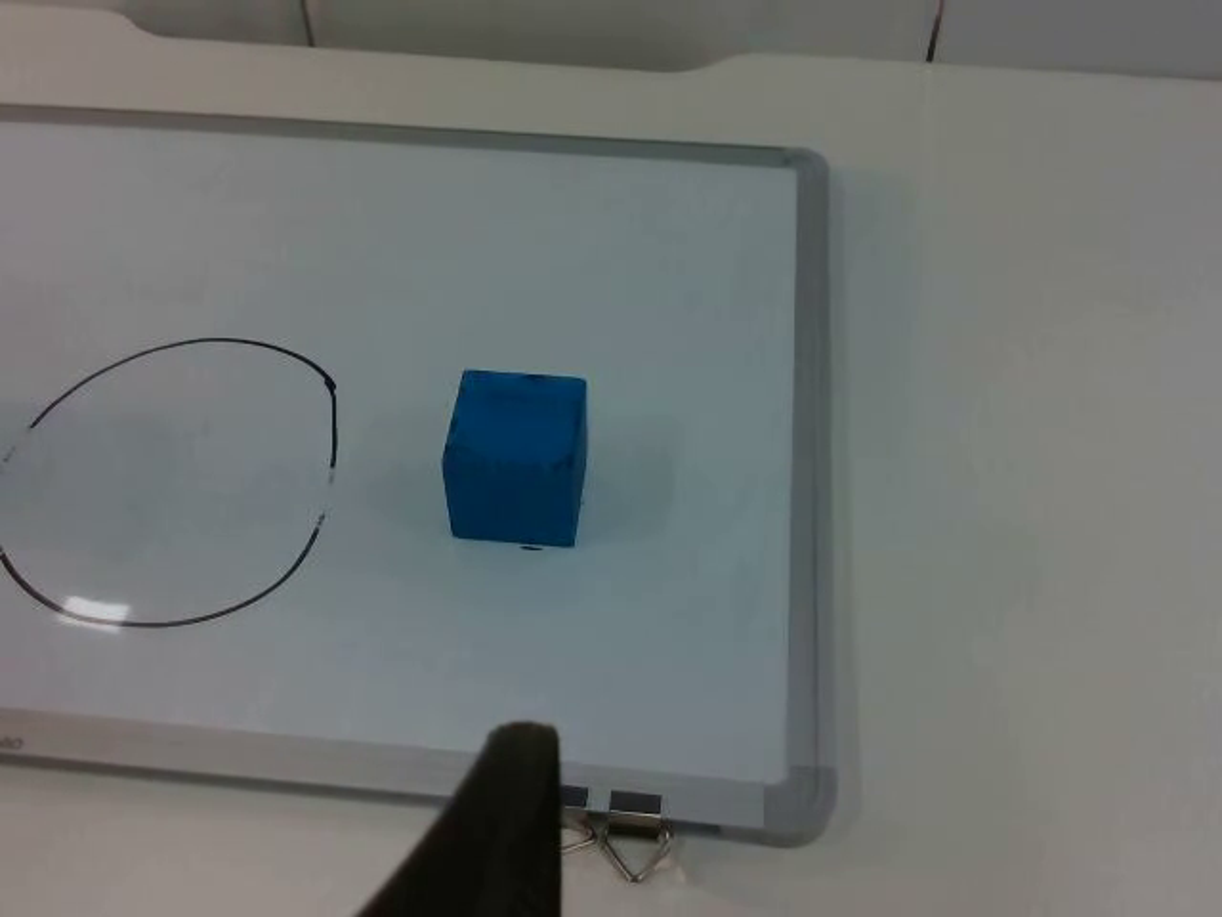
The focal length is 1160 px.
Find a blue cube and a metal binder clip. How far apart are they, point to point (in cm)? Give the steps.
Blue cube: pixel (516, 459), depth: about 42.6 cm
Metal binder clip: pixel (631, 841), depth: about 39.4 cm
Gap across the image: about 13.7 cm
Depth gap = 42.6 - 39.4 = 3.2 cm
Straight-line distance = sqrt(gap across the image^2 + depth gap^2) = sqrt(13.7^2 + 3.2^2) = 14.1 cm
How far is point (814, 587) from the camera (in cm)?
45.4
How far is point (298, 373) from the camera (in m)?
0.53
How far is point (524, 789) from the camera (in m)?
0.10
